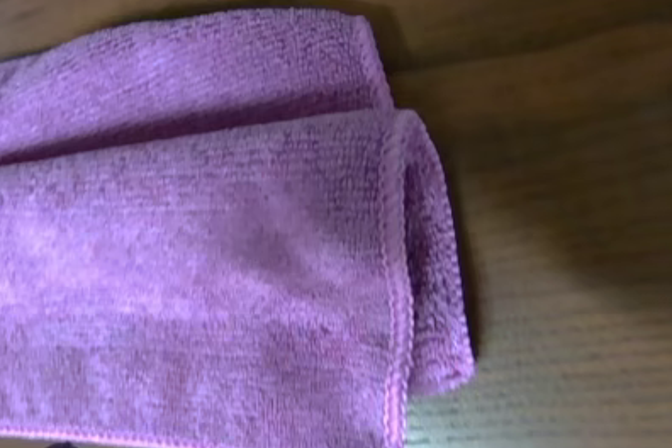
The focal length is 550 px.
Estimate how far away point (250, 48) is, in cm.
13.6
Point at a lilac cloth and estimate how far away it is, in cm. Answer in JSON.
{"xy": [173, 291], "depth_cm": 14.6}
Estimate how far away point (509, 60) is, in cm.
12.9
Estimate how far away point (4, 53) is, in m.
0.178
